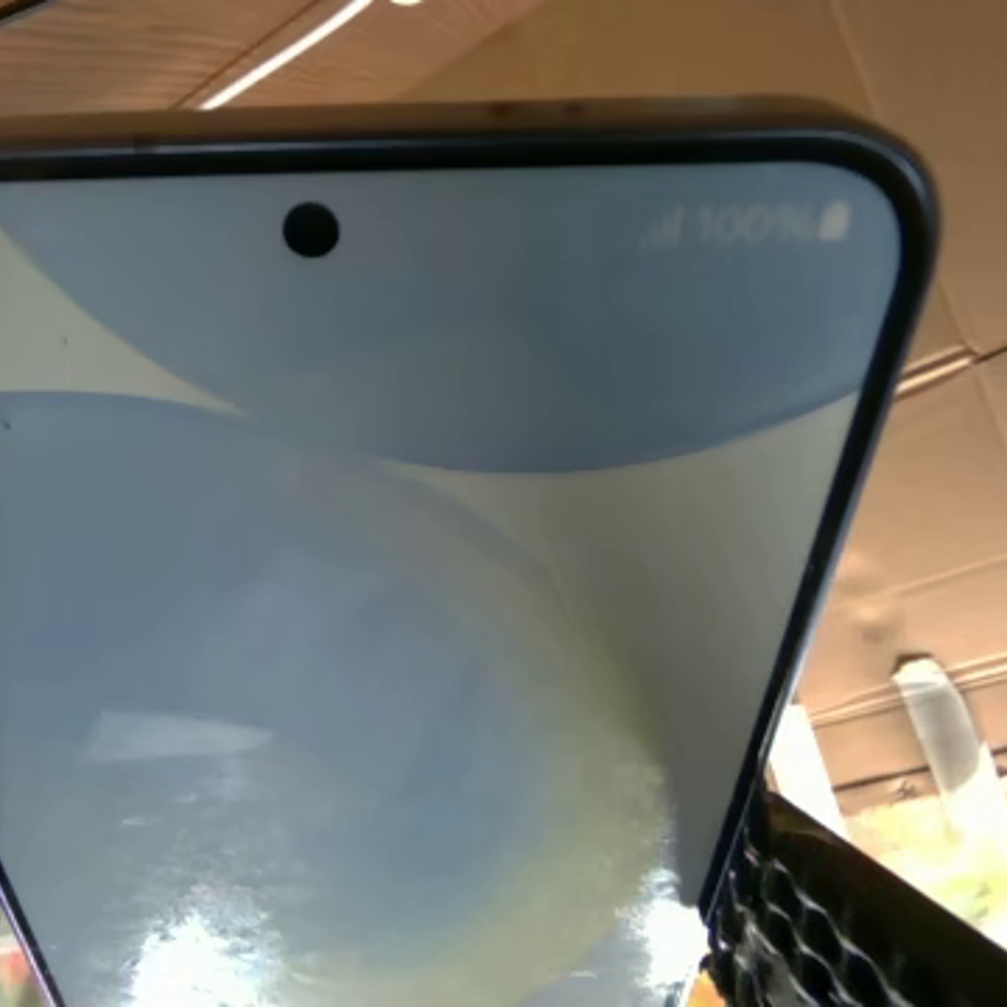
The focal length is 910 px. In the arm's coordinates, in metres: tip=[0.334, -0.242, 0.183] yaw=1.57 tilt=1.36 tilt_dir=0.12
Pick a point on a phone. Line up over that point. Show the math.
Phone: at (328, 418)
Where the gripper would land: (362, 827)
Error right in the image ~ 0.020 m (as if seen from straight overhead; perspective puts the point's pixel left of the landing spot)
Error up in the image ~ 0.019 m
Image right, in the arm's axes = (cos(yaw), sin(yaw)) = (cos(1.57), sin(1.57)) = (0.001, 1.000)
Image up, in the arm's axes = (-sin(yaw), cos(yaw)) = (-1.000, 0.001)
Move = error right * image right + error up * image up = 0.020 * (0.001, 1.000) + 0.019 * (-1.000, 0.001) = (-0.019, 0.020) m
New position = tip + move = (0.334, -0.242) + (-0.019, 0.020) = (0.315, -0.222) m
Distance to move = sqrt((-0.019)**2 + 0.020**2) = 0.028 m
Lined up to begin with (within 0.02 m)? 0.028 >= 0.02, so no
